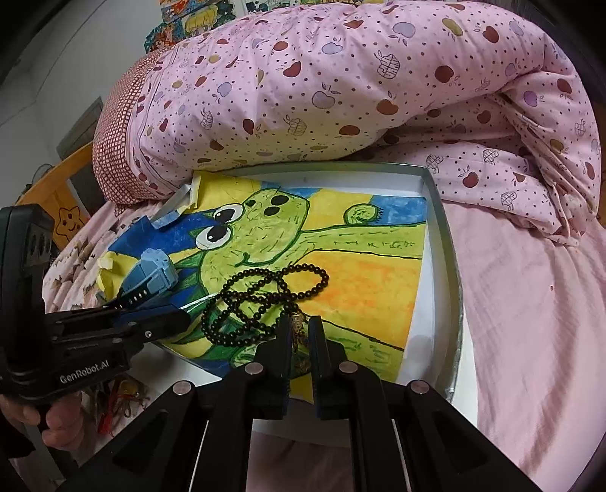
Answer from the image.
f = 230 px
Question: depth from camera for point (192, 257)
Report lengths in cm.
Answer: 25.4

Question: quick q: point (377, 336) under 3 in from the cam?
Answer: No.

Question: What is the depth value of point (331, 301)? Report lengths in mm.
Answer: 178

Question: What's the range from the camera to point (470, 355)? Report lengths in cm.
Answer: 12.0

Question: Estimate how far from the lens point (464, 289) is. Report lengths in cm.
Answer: 15.6

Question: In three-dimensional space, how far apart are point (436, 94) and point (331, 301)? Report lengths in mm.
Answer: 214

